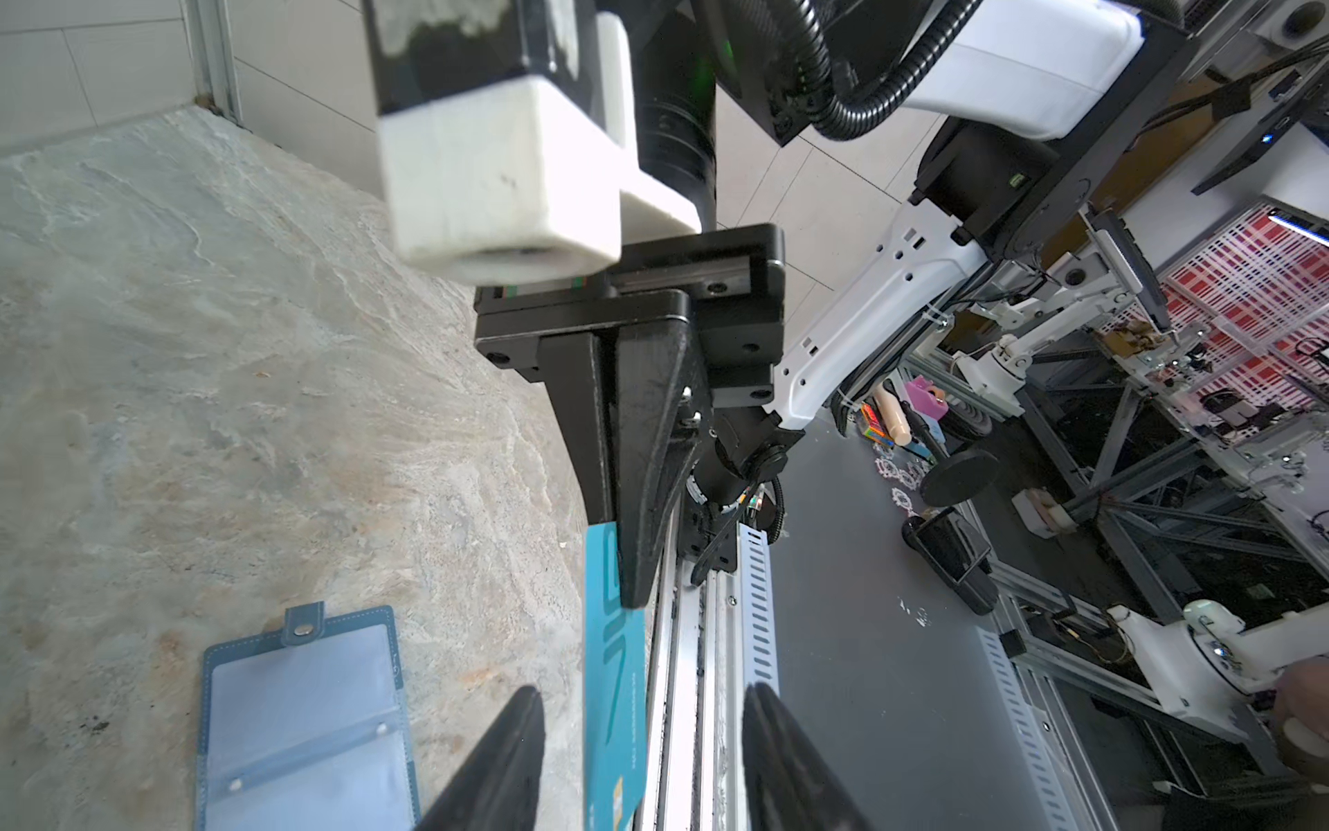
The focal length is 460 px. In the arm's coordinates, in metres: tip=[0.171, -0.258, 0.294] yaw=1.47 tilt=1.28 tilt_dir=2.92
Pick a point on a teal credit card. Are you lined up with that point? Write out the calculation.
Teal credit card: pixel (616, 627)
Spot straight below the gripper: (574, 764)
Offset right in the picture ~ 0.007 m
Offset up in the picture ~ 0.031 m
Picture right, in the arm's axes = (cos(yaw), sin(yaw)) = (cos(1.47), sin(1.47)) = (0.101, 0.995)
Picture up, in the arm's axes = (-sin(yaw), cos(yaw)) = (-0.995, 0.101)
Move = offset right * picture right + offset up * picture up = 0.007 * (0.101, 0.995) + 0.031 * (-0.995, 0.101) = (-0.030, 0.010) m
Goal = tip + move = (0.171, -0.258) + (-0.030, 0.010) = (0.141, -0.248) m
Length of the move = sqrt((-0.030)**2 + 0.010**2) = 0.032 m
Lined up (within 0.02 m)? 0.032 >= 0.02, so no
